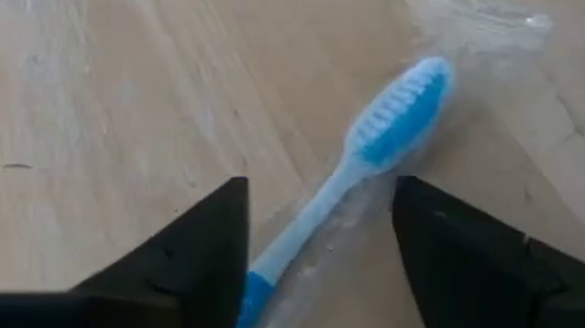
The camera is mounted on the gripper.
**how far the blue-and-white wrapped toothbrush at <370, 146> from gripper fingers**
1.7 cm.

